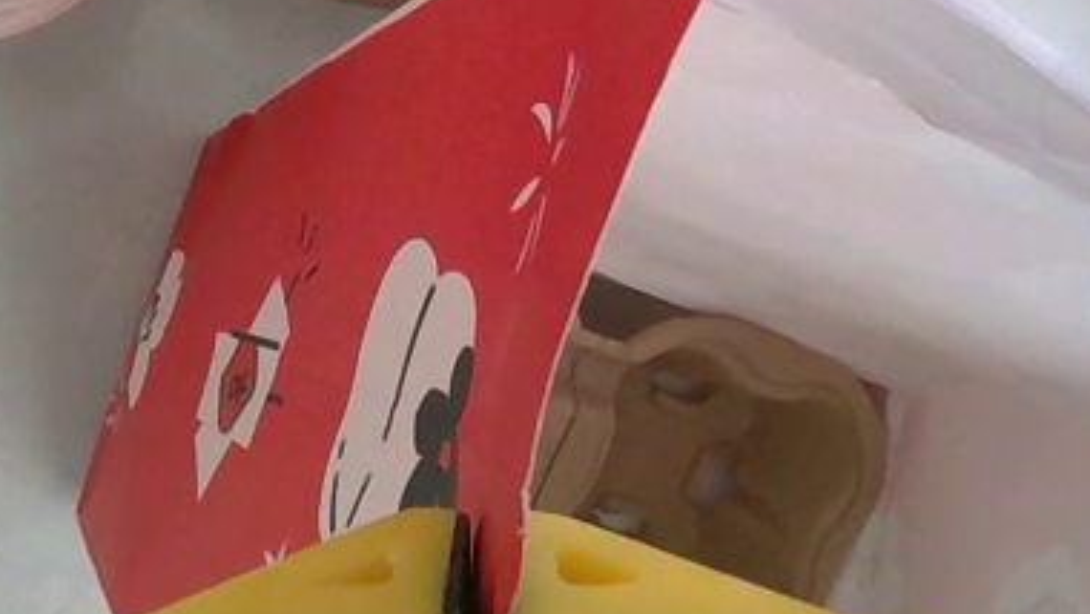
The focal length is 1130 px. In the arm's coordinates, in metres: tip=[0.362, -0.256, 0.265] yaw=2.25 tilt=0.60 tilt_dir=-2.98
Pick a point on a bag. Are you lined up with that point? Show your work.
Bag: pixel (428, 225)
Spot straight below the gripper: (388, 488)
Gap right in the picture ≈ 0.004 m
Gap up in the picture ≈ 0.027 m
Picture right, in the arm's axes = (cos(yaw), sin(yaw)) = (cos(2.25), sin(2.25)) = (-0.628, 0.778)
Picture up, in the arm's axes = (-sin(yaw), cos(yaw)) = (-0.778, -0.628)
Move = gap right · picture right + gap up · picture up = 0.004 · (-0.628, 0.778) + 0.027 · (-0.778, -0.628) = (-0.024, -0.014) m
New position = tip + move = (0.362, -0.256) + (-0.024, -0.014) = (0.338, -0.270) m
Distance to move = √((-0.024)² + (-0.014)²) = 0.028 m
Lined up (within 0.02 m)? 0.028 ≥ 0.02, so no
